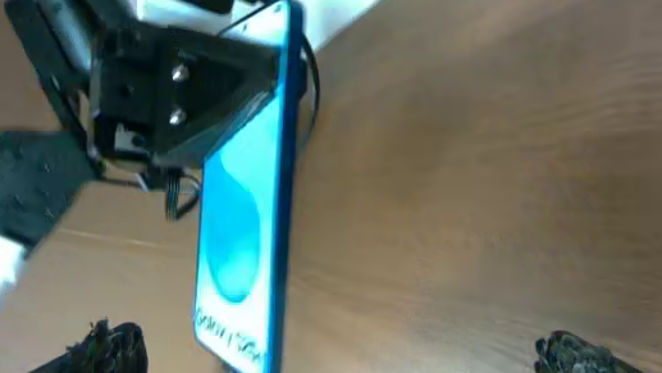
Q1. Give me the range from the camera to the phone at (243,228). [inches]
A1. 7.2

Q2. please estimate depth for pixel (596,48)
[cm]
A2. 28.3

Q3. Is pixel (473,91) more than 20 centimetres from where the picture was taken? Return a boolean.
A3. true

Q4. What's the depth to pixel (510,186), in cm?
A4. 32.3

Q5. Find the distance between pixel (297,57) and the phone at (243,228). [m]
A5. 0.076

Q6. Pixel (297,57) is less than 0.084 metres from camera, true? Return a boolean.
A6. false

